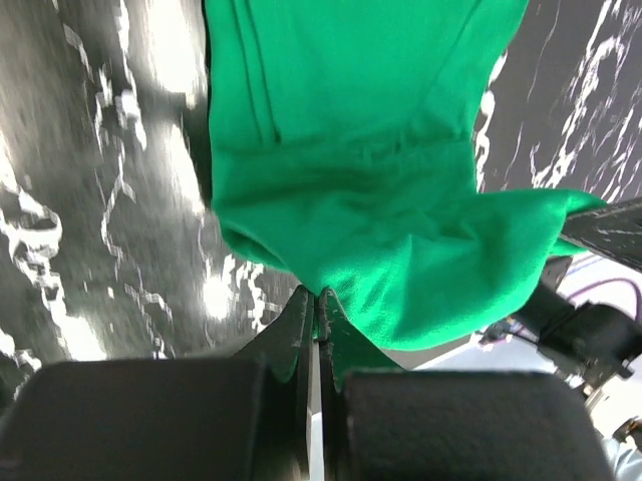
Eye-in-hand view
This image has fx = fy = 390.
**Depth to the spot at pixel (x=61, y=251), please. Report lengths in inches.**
From where the picture was taken, the spot at pixel (x=61, y=251) is about 8.7 in away.

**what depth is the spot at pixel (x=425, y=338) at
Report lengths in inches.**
In camera coordinates, the spot at pixel (x=425, y=338) has a depth of 7.3 in.

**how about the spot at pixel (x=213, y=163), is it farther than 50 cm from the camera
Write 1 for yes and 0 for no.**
0

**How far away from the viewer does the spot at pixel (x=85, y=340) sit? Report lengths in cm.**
The camera is separated from the spot at pixel (x=85, y=340) by 26.0 cm.

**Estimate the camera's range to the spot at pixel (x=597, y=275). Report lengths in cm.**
The camera sees the spot at pixel (x=597, y=275) at a depth of 64.2 cm.

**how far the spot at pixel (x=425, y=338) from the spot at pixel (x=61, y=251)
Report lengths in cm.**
As the crow flies, the spot at pixel (x=425, y=338) to the spot at pixel (x=61, y=251) is 20.5 cm.

